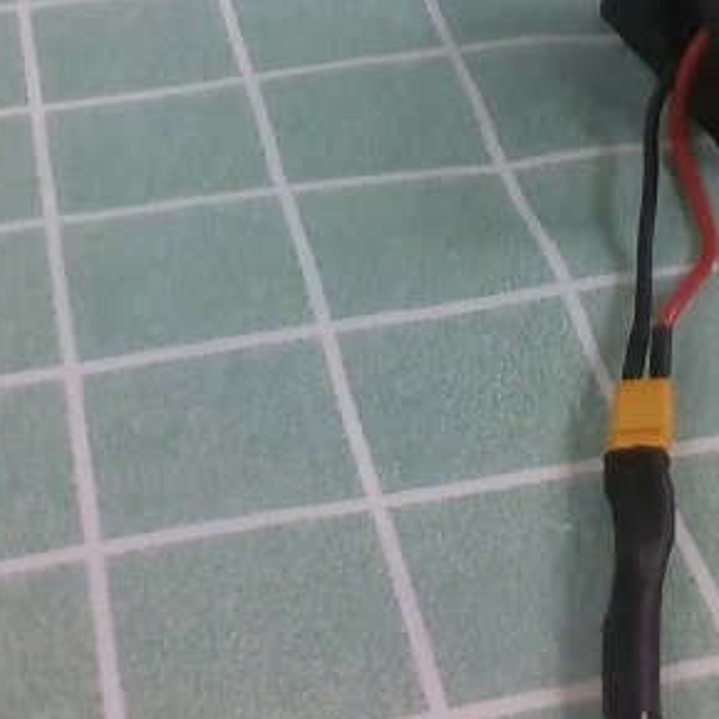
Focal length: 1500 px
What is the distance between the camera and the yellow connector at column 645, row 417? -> 0.261 meters.
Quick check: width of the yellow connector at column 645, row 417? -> 0.010 meters.
